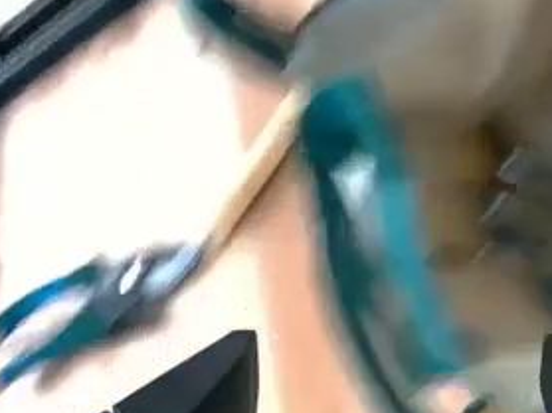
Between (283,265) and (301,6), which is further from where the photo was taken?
(301,6)

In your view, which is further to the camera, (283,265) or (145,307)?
(145,307)

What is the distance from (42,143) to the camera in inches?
20.86

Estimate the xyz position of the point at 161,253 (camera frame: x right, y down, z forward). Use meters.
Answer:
(-0.065, 0.028, 0.375)

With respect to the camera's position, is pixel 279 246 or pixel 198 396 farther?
pixel 279 246

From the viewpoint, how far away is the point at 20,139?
0.554 m

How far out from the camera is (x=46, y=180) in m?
0.503

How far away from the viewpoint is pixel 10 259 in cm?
48.3

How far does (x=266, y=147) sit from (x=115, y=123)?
0.168m

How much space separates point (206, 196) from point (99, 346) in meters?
0.110

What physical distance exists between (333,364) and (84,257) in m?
0.213

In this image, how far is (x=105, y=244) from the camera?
16.83 inches

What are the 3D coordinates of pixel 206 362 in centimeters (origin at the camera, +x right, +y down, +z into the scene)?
(-1.0, 2.3, 9.2)

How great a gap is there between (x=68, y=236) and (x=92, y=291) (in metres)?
0.078

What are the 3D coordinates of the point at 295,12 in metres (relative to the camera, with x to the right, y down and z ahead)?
(0.014, -0.122, 0.416)

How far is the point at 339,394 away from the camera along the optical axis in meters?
0.281

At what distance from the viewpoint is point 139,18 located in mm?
523

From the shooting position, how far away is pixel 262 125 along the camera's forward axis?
0.388 meters

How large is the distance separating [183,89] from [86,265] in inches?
5.35

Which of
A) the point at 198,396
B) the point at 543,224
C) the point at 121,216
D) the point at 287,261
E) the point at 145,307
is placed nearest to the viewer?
the point at 198,396

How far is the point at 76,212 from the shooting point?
46.1 cm

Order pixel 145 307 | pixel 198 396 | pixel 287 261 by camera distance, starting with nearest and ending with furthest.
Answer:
pixel 198 396
pixel 287 261
pixel 145 307

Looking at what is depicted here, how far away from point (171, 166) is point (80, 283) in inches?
3.60
